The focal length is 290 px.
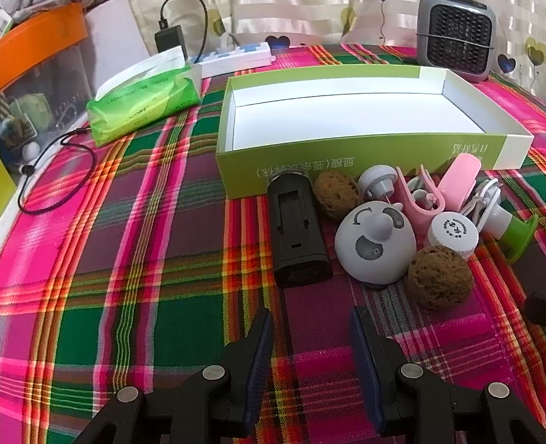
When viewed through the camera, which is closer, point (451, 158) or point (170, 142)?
point (451, 158)

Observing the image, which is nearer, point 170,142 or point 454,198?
point 454,198

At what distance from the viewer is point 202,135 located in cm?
25.7

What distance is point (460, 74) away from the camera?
321mm

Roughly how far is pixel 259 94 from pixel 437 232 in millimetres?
226

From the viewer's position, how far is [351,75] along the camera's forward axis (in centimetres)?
26.9

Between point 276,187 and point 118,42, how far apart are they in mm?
529

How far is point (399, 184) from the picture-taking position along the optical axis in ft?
0.520

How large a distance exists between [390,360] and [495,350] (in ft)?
0.236

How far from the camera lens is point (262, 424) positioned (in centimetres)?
9.6

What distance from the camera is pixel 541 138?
8.37 inches

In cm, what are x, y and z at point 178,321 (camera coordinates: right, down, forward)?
(-4.8, 4.8, 13.4)

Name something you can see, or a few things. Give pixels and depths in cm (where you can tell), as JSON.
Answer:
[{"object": "power strip", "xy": [235, 58], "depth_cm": 38.8}, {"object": "black cord", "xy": [60, 176]}, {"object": "white lidded jar", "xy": [453, 231], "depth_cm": 12.5}, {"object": "round grey-white gadget", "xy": [375, 243], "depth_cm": 12.8}, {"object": "cluttered orange-lidded bin", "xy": [22, 48]}, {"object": "green tissue pack", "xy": [145, 105], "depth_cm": 28.3}]

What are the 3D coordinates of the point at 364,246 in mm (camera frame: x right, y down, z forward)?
(42, 11, 128)

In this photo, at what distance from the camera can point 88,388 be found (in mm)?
112

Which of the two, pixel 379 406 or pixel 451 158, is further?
pixel 451 158

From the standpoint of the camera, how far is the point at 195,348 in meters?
0.124

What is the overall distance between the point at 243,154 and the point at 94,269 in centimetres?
12.3
